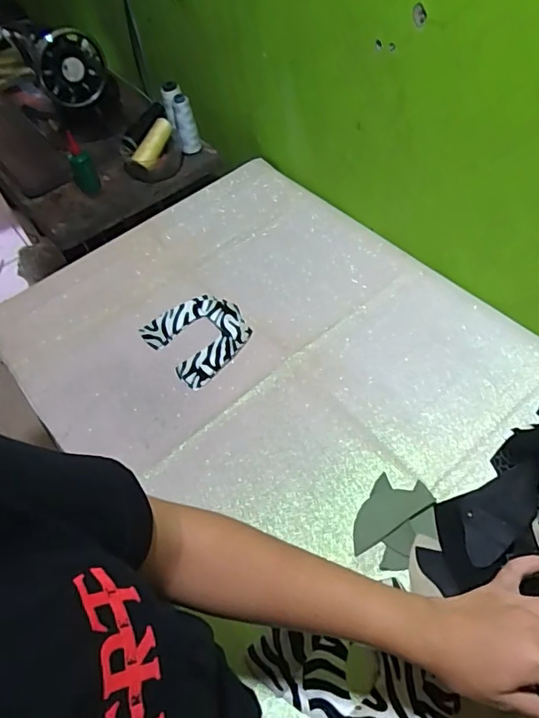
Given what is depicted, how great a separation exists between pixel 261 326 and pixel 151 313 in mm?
177

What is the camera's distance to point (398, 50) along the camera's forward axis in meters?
0.64

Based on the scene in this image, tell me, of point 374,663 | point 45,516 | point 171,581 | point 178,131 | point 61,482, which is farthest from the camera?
point 178,131

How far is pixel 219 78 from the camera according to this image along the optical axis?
1.06 metres

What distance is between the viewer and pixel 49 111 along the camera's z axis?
1.16 meters

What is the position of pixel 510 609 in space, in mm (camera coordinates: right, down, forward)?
(178, 185, 379)

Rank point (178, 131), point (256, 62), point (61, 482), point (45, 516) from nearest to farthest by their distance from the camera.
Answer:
point (45, 516) < point (61, 482) < point (256, 62) < point (178, 131)

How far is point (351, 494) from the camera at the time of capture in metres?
0.61

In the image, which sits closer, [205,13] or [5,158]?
[205,13]

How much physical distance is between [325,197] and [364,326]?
0.34 m

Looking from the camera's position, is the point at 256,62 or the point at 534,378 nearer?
the point at 534,378

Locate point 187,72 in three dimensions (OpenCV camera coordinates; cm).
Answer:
(-17.8, -62.0, 111.1)

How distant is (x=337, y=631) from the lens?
0.37m

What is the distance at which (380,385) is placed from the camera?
694 mm

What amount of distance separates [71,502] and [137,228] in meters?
0.73

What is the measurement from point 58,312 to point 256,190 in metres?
0.42

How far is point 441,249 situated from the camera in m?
0.83

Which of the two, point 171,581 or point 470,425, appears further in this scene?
point 470,425

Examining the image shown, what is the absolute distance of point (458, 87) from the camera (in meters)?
0.63

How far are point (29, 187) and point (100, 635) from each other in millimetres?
987

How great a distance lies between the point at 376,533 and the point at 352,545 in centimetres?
3.0

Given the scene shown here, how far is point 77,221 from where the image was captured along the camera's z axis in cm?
96.5

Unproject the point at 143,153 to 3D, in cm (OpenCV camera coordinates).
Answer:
(-23.7, -38.6, 96.6)
